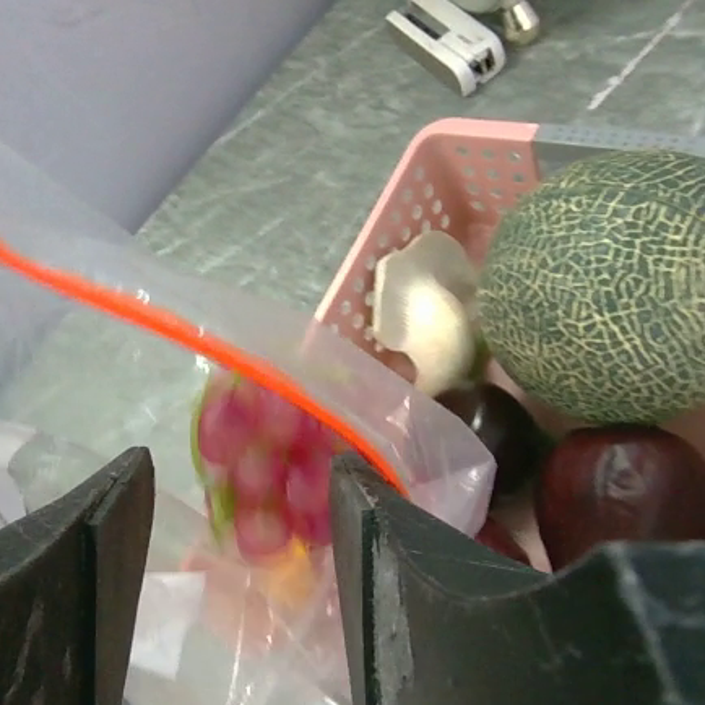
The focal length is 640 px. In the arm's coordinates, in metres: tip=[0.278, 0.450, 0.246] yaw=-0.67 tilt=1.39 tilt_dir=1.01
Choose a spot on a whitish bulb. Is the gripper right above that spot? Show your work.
Whitish bulb: at (424, 309)
Going straight down, the gripper lands at: (486, 597)
Offset right in the image ≈ 0.003 m
Offset up in the image ≈ 0.141 m
Image right, in the arm's axes = (cos(yaw), sin(yaw)) = (cos(-0.67), sin(-0.67)) = (0.784, -0.621)
Image up, in the arm's axes = (-sin(yaw), cos(yaw)) = (0.621, 0.784)
Move = offset right * image right + offset up * image up = 0.003 * (0.784, -0.621) + 0.141 * (0.621, 0.784) = (0.090, 0.109) m
New position = tip + move = (0.278, 0.450) + (0.090, 0.109) = (0.368, 0.559) m
Distance to move = sqrt(0.090^2 + 0.109^2) = 0.141 m
Lined up (within 0.02 m)? 0.141 >= 0.02, so no
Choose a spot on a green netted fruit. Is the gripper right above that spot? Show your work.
Green netted fruit: at (627, 285)
Going straight down, the gripper lands at: (486, 597)
Offset right in the image ≈ 0.092 m
Offset up in the image ≈ 0.085 m
Image right, in the arm's axes = (cos(yaw), sin(yaw)) = (cos(-0.67), sin(-0.67)) = (0.784, -0.621)
Image up, in the arm's axes = (-sin(yaw), cos(yaw)) = (0.621, 0.784)
Move = offset right * image right + offset up * image up = 0.092 * (0.784, -0.621) + 0.085 * (0.621, 0.784) = (0.125, 0.010) m
New position = tip + move = (0.278, 0.450) + (0.125, 0.010) = (0.403, 0.460) m
Distance to move = sqrt(0.125^2 + 0.010^2) = 0.125 m
Lined up (within 0.02 m)? 0.125 >= 0.02, so no
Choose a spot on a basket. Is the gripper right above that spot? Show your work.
Basket: at (432, 163)
Going straight down, the gripper lands at: (486, 597)
Offset right in the image ≈ 0.022 m (as if seen from straight overhead; perspective puts the point's pixel left of the landing spot)
Offset up in the image ≈ 0.225 m
Image right, in the arm's axes = (cos(yaw), sin(yaw)) = (cos(-0.67), sin(-0.67)) = (0.784, -0.621)
Image up, in the arm's axes = (-sin(yaw), cos(yaw)) = (0.621, 0.784)
Move = offset right * image right + offset up * image up = 0.022 * (0.784, -0.621) + 0.225 * (0.621, 0.784) = (0.157, 0.163) m
New position = tip + move = (0.278, 0.450) + (0.157, 0.163) = (0.435, 0.613) m
Distance to move = sqrt(0.157^2 + 0.163^2) = 0.226 m
Lined up (within 0.02 m)? 0.226 >= 0.02, so no
